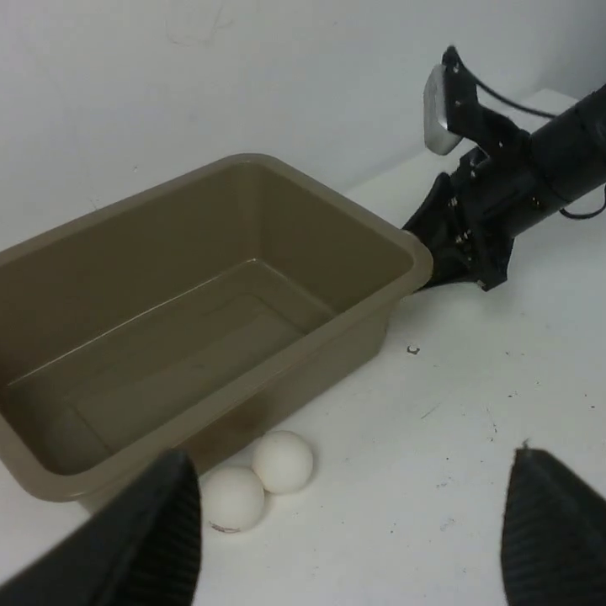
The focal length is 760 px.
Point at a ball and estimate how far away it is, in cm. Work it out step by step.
Position in the image: (282, 451)
Endpoints: (283, 431), (283, 493)
Size in pixels = 493 - 431 = 62 px
Physical size ~ 3.9 cm
Distance from the camera = focal length * physical size / size in pixels = 760 * 3.9 / 62 = 47.8 cm
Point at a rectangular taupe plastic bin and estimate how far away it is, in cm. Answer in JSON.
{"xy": [147, 331], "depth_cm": 61.9}
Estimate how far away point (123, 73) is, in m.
0.542
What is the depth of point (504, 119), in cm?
53.8
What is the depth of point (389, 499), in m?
0.501
